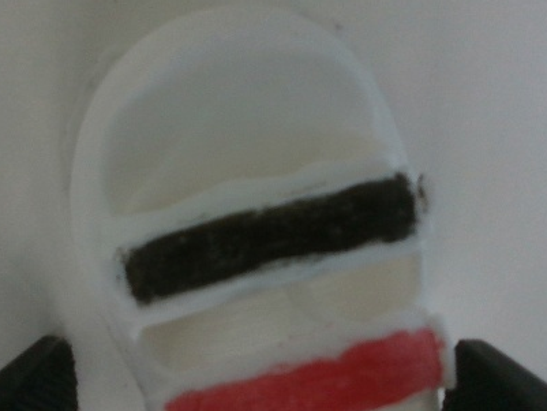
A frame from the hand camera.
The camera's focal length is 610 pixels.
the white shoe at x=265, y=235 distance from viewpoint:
88 mm
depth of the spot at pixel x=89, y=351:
123 mm
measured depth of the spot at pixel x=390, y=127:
125 mm
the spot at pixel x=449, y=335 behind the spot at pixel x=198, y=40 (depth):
33 mm
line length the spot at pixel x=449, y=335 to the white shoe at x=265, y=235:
72 mm
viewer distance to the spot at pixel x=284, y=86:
115 mm
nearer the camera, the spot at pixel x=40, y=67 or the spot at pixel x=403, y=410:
The spot at pixel x=40, y=67
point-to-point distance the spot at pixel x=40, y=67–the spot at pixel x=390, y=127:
67 mm
